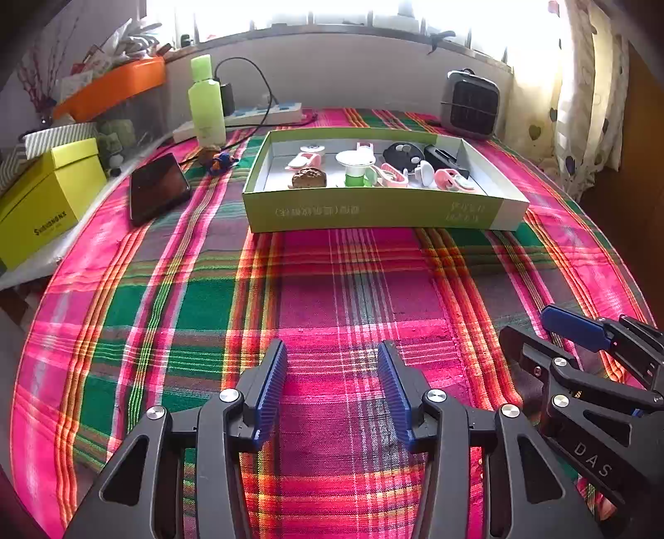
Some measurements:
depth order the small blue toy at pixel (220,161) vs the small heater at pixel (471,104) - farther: The small heater.
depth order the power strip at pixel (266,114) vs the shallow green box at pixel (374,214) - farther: The power strip.
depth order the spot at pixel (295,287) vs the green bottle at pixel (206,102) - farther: The green bottle at pixel (206,102).
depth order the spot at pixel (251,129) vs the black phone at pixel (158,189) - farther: The spot at pixel (251,129).
